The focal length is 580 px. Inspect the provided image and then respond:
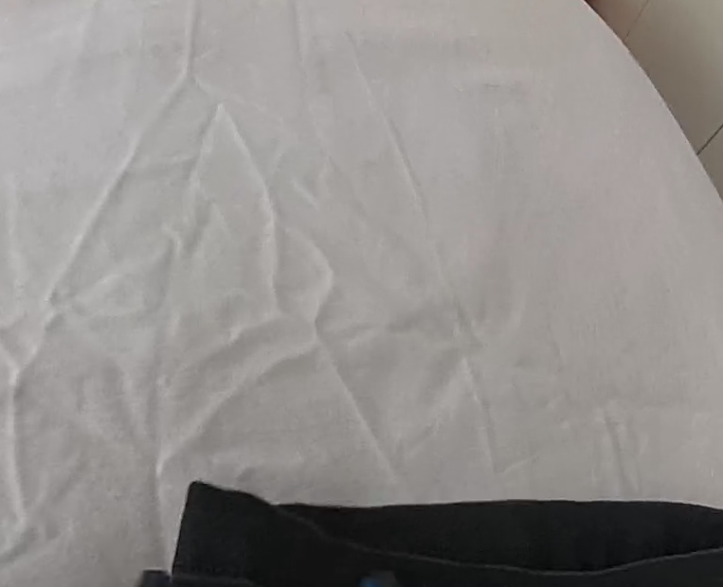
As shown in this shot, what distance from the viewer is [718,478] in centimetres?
15.9

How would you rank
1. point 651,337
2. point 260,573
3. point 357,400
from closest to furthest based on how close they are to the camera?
point 260,573
point 357,400
point 651,337

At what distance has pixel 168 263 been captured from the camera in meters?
0.140

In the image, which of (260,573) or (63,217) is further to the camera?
(63,217)

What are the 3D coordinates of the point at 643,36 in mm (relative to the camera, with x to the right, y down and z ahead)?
(678, -644, 1162)

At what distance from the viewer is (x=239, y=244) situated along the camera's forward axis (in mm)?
151

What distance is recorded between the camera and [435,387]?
14.4 cm

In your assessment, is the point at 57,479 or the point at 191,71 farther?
the point at 191,71

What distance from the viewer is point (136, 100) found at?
0.173 meters

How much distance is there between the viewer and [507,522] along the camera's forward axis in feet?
0.410

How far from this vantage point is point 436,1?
26.3 cm

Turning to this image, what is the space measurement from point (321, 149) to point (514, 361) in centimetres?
8.6

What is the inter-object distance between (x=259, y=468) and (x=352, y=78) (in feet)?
0.487

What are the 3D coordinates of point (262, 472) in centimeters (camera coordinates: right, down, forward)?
(-2.1, 3.9, 12.0)

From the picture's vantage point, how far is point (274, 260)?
0.495 ft

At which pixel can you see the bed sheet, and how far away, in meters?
(169, 157), 0.161 meters

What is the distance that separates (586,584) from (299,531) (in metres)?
0.071
